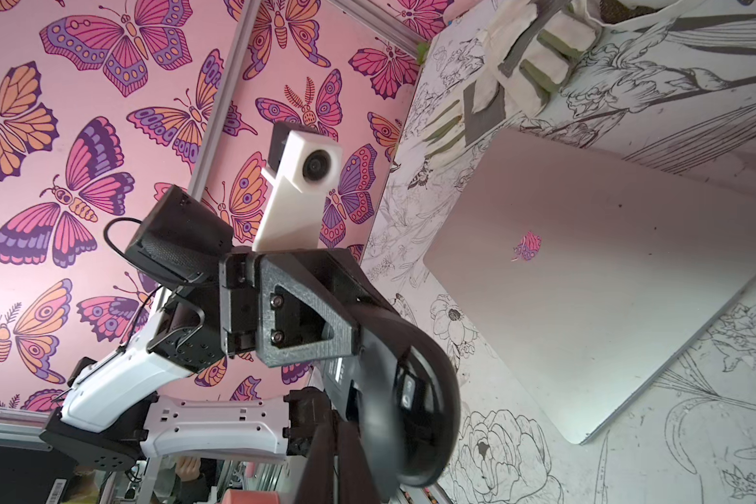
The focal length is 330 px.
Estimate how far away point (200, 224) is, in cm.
26.1
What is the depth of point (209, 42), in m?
0.685
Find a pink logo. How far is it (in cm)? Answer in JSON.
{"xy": [527, 249], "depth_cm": 37.8}
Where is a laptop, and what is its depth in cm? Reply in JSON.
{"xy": [591, 257], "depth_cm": 31.3}
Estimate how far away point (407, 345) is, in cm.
13.6
